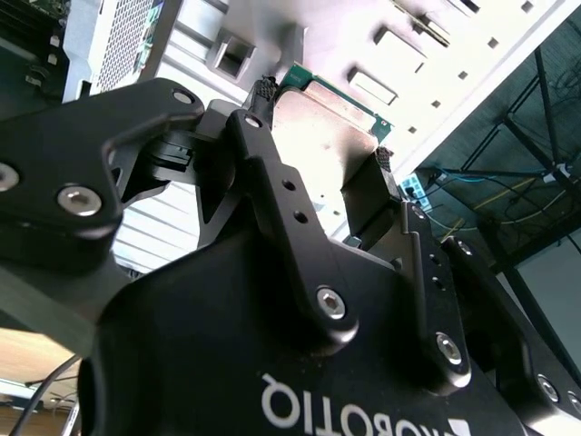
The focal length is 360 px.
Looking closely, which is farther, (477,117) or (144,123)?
(477,117)

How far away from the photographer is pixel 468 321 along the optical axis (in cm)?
11.7

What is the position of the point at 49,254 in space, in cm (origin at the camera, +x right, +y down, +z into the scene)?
(-4.1, 0.6, 6.1)

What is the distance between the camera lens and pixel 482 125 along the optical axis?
1.30 meters

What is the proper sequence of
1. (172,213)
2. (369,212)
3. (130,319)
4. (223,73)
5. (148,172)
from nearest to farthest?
(130,319) → (148,172) → (369,212) → (223,73) → (172,213)

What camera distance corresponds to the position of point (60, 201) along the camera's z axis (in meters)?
0.06

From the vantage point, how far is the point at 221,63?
0.36 metres

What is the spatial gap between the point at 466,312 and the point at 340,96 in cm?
9.4

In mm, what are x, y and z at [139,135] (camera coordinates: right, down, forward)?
(-36, -20, 87)

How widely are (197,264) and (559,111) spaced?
158.3cm

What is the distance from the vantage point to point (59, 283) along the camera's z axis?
0.205 feet

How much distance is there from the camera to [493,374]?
0.333 ft

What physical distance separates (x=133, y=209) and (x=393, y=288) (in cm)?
51.0

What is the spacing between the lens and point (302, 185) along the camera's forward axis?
97mm

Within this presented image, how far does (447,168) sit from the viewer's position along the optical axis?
1.34 meters

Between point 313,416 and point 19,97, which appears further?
point 19,97

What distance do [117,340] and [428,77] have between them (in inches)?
16.60

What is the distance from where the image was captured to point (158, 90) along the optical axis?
10.3cm

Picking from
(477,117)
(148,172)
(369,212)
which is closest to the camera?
(148,172)

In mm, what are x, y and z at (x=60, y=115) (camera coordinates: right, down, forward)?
(-49, -22, 76)

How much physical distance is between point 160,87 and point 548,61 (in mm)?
1440

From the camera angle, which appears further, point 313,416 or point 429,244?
point 429,244

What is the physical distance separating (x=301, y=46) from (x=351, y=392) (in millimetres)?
305
